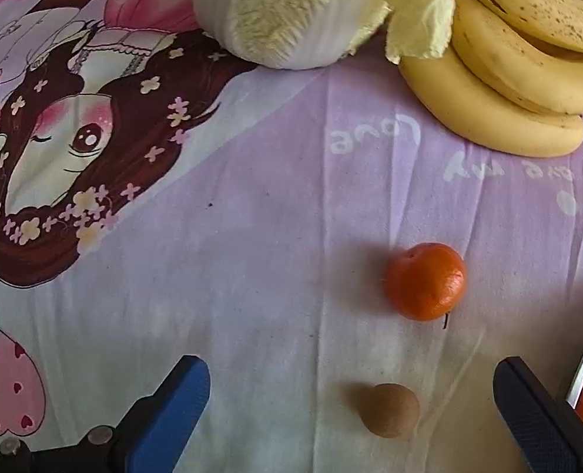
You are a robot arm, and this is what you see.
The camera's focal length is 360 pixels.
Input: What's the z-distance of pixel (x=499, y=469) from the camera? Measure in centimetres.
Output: It's roughly 13.4 centimeters from the lens.
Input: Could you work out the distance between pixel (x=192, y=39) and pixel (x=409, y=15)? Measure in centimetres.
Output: Straight line: 15.1 centimeters.
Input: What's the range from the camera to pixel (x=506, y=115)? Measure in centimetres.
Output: It's 17.3 centimeters away.
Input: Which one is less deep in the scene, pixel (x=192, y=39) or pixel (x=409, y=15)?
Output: It's pixel (x=409, y=15).
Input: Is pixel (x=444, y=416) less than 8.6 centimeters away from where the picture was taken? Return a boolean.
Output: False
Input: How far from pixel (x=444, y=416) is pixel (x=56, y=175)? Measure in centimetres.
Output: About 24.6 centimeters.
